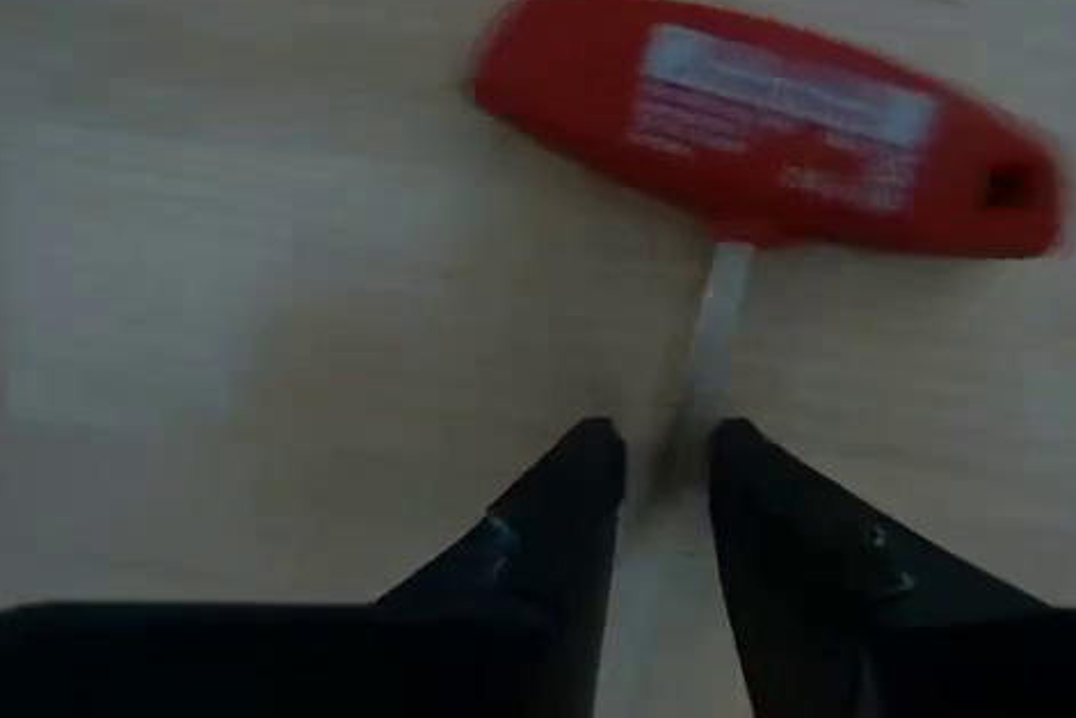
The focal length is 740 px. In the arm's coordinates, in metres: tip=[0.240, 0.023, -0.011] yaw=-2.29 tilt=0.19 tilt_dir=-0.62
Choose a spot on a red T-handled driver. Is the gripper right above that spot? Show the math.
Red T-handled driver: pixel (768, 122)
Where the gripper would land: (659, 435)
Gap right in the image ≈ 0.011 m
Gap up in the image ≈ 0.043 m
Image right, in the arm's axes = (cos(yaw), sin(yaw)) = (cos(-2.29), sin(-2.29)) = (-0.659, -0.752)
Image up, in the arm's axes = (-sin(yaw), cos(yaw)) = (0.752, -0.659)
Move = gap right × image right + gap up × image up = 0.011 × (-0.659, -0.752) + 0.043 × (0.752, -0.659) = (0.025, -0.037) m
New position = tip + move = (0.240, 0.023) + (0.025, -0.037) = (0.265, -0.014) m
Distance to move = √(0.025² + (-0.037)²) = 0.045 m
Lined up (within 0.02 m)? 0.045 ≥ 0.02, so no
